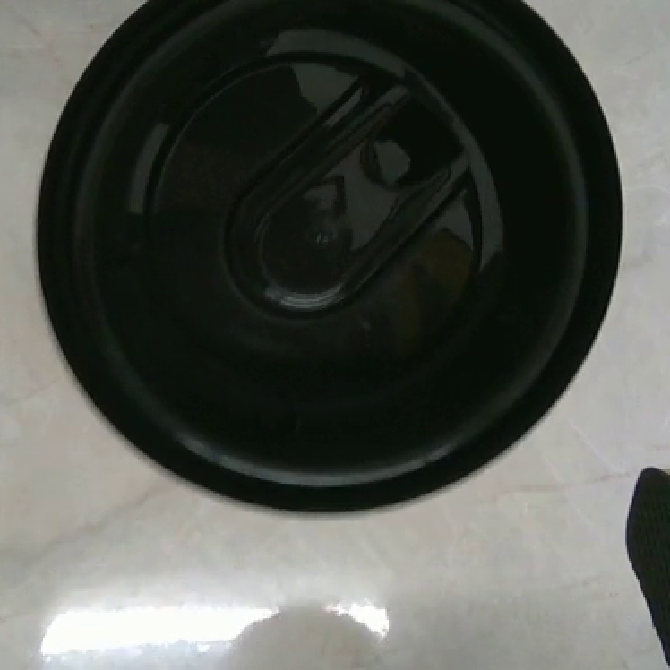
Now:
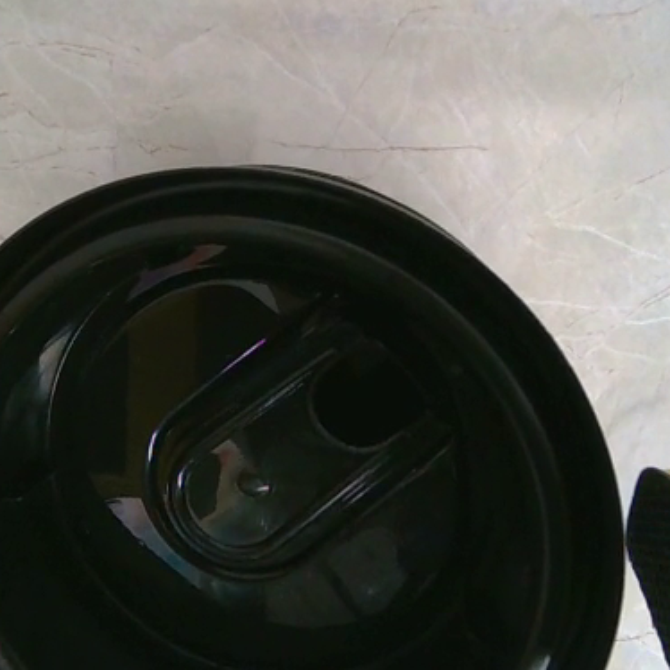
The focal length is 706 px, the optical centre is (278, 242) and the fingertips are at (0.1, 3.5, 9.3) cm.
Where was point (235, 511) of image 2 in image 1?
[302, 262]
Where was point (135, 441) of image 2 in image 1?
[215, 212]
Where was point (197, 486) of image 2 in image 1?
[270, 244]
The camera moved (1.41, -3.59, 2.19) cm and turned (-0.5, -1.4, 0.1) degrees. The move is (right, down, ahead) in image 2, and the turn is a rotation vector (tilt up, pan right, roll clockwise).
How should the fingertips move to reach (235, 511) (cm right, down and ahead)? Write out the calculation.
In image 1: (302, 262)
Lens distortion: small
Without the rotation = (302, 262) rotated by (0.5, 1.4, -0.1) degrees = (319, 256)
Parallax in y = 256 − 511 = -255 px
Pixels from centre = 256 − 242 = 14 px
Depth = (focal length × move down − pixels from centre × move ahead) / parallax = (706 × (-3.59) − 14 × 2.19) / (-255) = (-2534.54 − 30.66) / (-255) = -2565.2 / (-255) = 10.1 cm
Right of the camera = (x − centre x) × depth / focal length = (235 − 278) × 10.1 / 706 = -0.6 cm
Down from the camera = (y − centre y) × depth / focal length = (511 − 242) × 10.1 / 706 = 3.8 cm
From the fingertips = (right, down, depth) − fingertips = (-0.6, 3.8, 10.1) − (0.1, 3.5, 9.3) = (-0.7, 0.3, 0.8) cm
Between the fingers? maybe
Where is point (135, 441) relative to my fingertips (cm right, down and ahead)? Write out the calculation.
In image 1: (215, 212)
Lens distortion: small
Without the rotation = (215, 212) rotated by (0.5, 1.4, -0.1) degrees = (232, 206)
Parallax in y = 206 − 441 = -235 px
Pixels from centre = 206 − 242 = -36 px
Depth = (focal length × move down − pixels from centre × move ahead) / parallax = (706 × (-3.59) − (-36) × 2.19) / (-235) = (-2534.54 − (-78.84)) / (-235) = -2455.7 / (-235) = 10.4 cm
Right of the camera = (x − centre x) × depth / focal length = (135 − 278) × 10.4 / 706 = -2.1 cm
Down from the camera = (y − centre y) × depth / focal length = (441 − 242) × 10.4 / 706 = 2.9 cm
From the fingertips = (right, down, depth) − fingertips = (-2.1, 2.9, 10.4) − (0.1, 3.5, 9.3) = (-2.2, -0.6, 1.1) cm
Between the fingers? maybe
